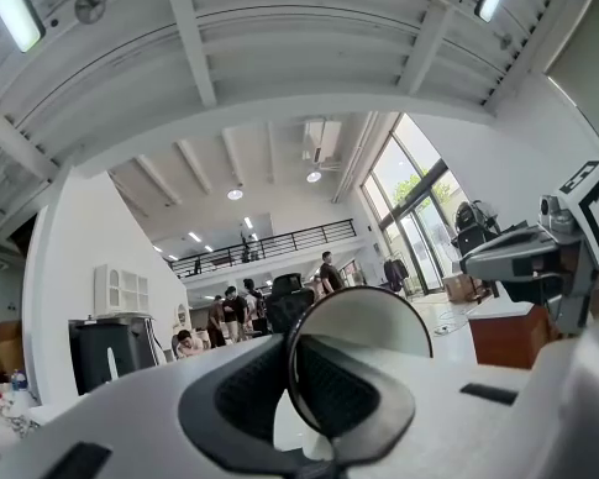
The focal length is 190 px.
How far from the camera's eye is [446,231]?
3828mm

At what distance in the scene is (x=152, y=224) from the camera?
5.779 metres

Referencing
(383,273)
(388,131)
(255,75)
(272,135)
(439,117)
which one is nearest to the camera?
(255,75)

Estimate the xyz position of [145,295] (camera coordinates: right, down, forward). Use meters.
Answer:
(-2.667, 0.965, 2.542)

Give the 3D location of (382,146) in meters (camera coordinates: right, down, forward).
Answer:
(2.553, -2.869, 5.173)

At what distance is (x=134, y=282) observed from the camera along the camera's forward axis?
233.0 cm

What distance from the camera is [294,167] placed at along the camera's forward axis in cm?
685.1

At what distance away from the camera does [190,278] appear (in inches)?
221.33

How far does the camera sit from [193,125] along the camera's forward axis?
121.5 centimetres

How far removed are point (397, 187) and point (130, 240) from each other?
21.493 feet

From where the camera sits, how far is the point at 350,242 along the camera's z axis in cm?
679.3

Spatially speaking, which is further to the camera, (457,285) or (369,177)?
(369,177)

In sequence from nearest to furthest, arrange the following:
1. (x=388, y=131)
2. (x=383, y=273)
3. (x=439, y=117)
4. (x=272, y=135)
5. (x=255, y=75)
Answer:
(x=255, y=75) < (x=439, y=117) < (x=388, y=131) < (x=272, y=135) < (x=383, y=273)

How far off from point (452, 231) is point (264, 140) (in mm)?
5800

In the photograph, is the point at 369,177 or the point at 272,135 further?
the point at 369,177

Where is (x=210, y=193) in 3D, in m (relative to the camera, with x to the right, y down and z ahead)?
(-3.416, -1.819, 6.632)

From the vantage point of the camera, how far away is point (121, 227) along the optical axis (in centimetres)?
226.6

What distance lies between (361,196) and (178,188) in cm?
662.7

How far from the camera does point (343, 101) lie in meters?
1.421

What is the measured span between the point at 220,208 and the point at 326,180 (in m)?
4.429

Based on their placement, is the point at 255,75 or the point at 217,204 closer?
the point at 255,75

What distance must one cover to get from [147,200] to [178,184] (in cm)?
127.0

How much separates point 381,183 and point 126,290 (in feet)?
23.052
